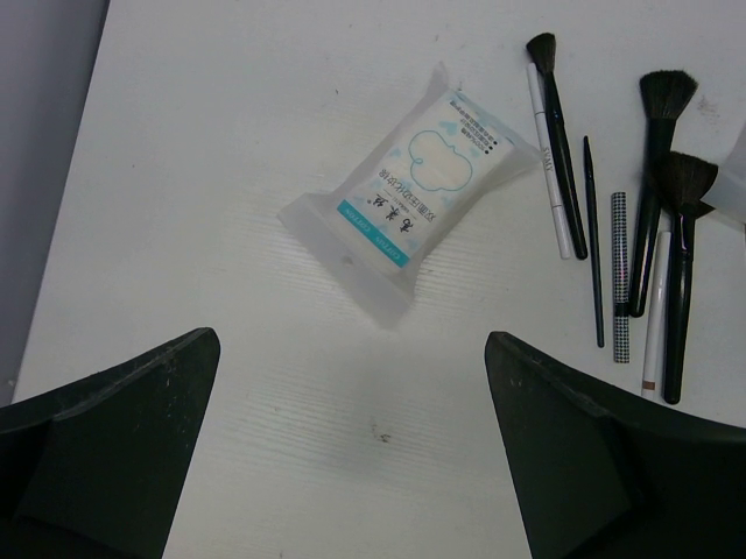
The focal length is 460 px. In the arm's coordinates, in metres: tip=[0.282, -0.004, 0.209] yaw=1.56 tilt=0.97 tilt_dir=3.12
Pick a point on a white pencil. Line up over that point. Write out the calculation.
White pencil: at (557, 212)
Where the gripper would land: (358, 331)
Gap right in the image ≈ 0.150 m
Gap up in the image ≈ 0.090 m
Image right, in the arm's axes = (cos(yaw), sin(yaw)) = (cos(1.56), sin(1.56)) = (0.011, 1.000)
Image up, in the arm's axes = (-sin(yaw), cos(yaw)) = (-1.000, 0.011)
Move = gap right × image right + gap up × image up = 0.150 × (0.011, 1.000) + 0.090 × (-1.000, 0.011) = (-0.088, 0.151) m
Goal = tip + move = (0.282, -0.004) + (-0.088, 0.151) = (0.194, 0.147) m
Distance to move = √((-0.088)² + 0.151²) = 0.175 m
Lined up to begin with (within 0.02 m)? 0.175 ≥ 0.02, so no
